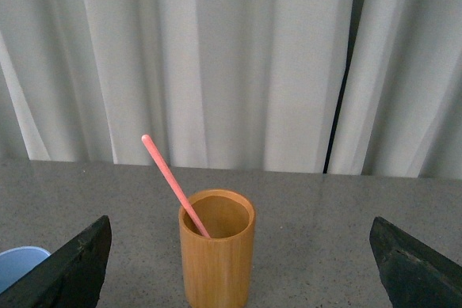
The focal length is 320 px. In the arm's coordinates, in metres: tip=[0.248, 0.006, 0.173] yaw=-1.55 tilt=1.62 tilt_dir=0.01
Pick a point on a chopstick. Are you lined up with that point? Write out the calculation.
Chopstick: pixel (172, 180)
Spot straight below the gripper: below the picture
Offset right in the picture ≈ -0.048 m
Offset up in the picture ≈ 0.194 m
Picture right, in the arm's axes = (cos(yaw), sin(yaw)) = (cos(-1.55), sin(-1.55)) = (0.021, -1.000)
Picture up, in the arm's axes = (-sin(yaw), cos(yaw)) = (1.000, 0.021)
Move = offset right × picture right + offset up × picture up = -0.048 × (0.021, -1.000) + 0.194 × (1.000, 0.021) = (0.193, 0.052) m
Goal = tip + move = (0.248, 0.006) + (0.193, 0.052) = (0.441, 0.058) m
Length of the move = √(0.193² + 0.052²) = 0.200 m
Lined up (within 0.02 m)? 0.200 ≥ 0.02, so no
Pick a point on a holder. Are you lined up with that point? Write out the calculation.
Holder: pixel (217, 254)
Spot straight below the gripper: below the picture
Offset right in the picture ≈ -0.004 m
Offset up in the picture ≈ 0.146 m
Picture right, in the arm's axes = (cos(yaw), sin(yaw)) = (cos(-1.55), sin(-1.55)) = (0.021, -1.000)
Picture up, in the arm's axes = (-sin(yaw), cos(yaw)) = (1.000, 0.021)
Move = offset right × picture right + offset up × picture up = -0.004 × (0.021, -1.000) + 0.146 × (1.000, 0.021) = (0.146, 0.007) m
Goal = tip + move = (0.248, 0.006) + (0.146, 0.007) = (0.394, 0.013) m
Length of the move = √(0.146² + 0.007²) = 0.146 m
Lined up (within 0.02 m)? 0.146 ≥ 0.02, so no
